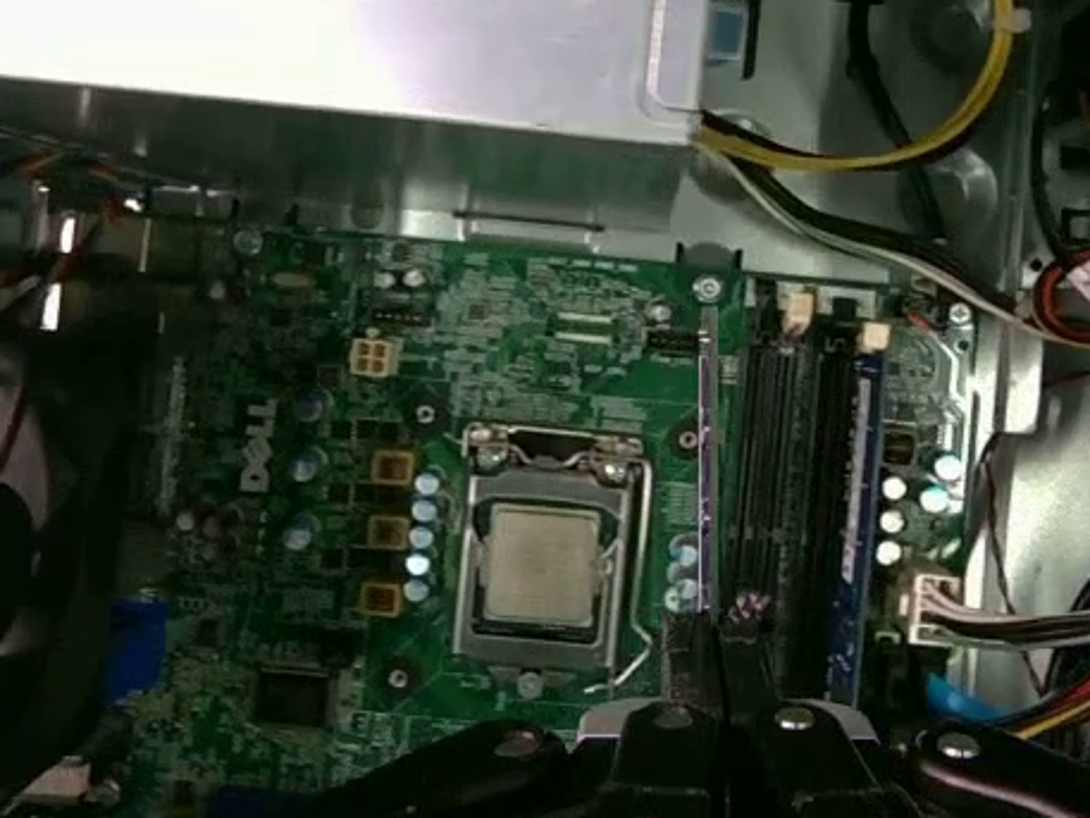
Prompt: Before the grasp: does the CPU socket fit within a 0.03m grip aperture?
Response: no

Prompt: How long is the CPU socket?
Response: 0.065m

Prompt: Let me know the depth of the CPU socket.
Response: 0.262m

